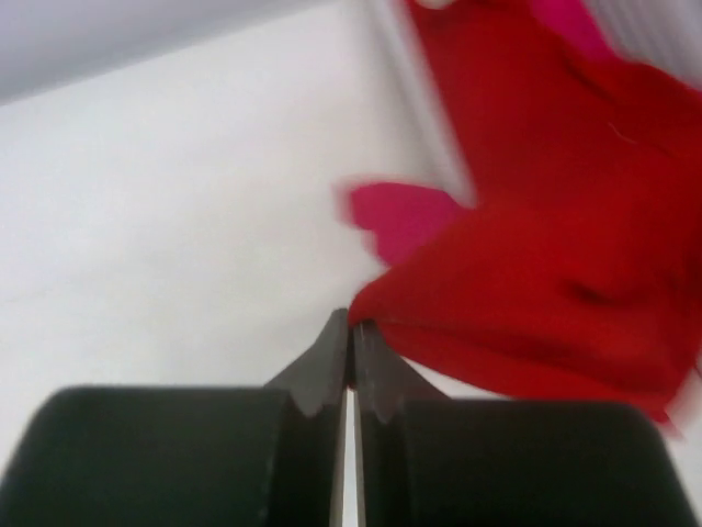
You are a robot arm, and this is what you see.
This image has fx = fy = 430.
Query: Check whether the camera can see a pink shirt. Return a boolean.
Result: true
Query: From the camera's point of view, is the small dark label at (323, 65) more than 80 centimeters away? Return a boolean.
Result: not in this picture
